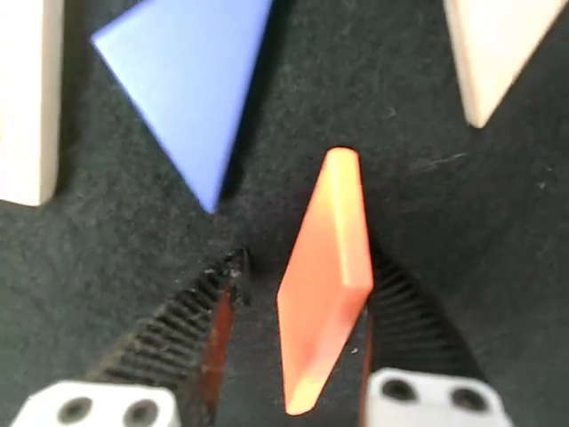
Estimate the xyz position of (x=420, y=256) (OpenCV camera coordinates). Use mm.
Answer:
(41, 14, 118)

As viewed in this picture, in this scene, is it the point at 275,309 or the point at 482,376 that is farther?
the point at 275,309

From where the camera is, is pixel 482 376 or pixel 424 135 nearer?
pixel 482 376

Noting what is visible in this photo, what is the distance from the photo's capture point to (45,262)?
0.121 meters

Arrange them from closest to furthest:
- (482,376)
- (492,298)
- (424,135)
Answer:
1. (482,376)
2. (424,135)
3. (492,298)

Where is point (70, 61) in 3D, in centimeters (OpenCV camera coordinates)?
(-5.0, -3.5, 9.6)

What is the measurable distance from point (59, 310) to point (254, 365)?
0.065 m

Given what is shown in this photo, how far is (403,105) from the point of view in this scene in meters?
0.099

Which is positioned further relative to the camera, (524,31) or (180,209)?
(180,209)

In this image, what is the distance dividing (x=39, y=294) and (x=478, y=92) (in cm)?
13.4

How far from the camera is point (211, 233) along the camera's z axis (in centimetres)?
11.6

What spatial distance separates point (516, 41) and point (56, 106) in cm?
10.4

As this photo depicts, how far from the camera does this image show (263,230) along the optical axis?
115mm

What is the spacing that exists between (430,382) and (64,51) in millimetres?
107

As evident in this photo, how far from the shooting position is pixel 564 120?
101 mm

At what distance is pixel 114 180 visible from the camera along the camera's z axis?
0.109 metres

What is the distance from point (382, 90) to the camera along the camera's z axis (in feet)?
0.321

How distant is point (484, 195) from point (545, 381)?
7.9 cm

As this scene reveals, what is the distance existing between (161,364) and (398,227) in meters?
0.071

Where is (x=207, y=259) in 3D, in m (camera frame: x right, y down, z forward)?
(-0.021, 0.015, 0.119)

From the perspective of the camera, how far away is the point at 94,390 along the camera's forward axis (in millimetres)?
76

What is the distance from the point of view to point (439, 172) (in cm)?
10.7

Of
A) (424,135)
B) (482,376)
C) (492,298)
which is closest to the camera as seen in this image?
(482,376)
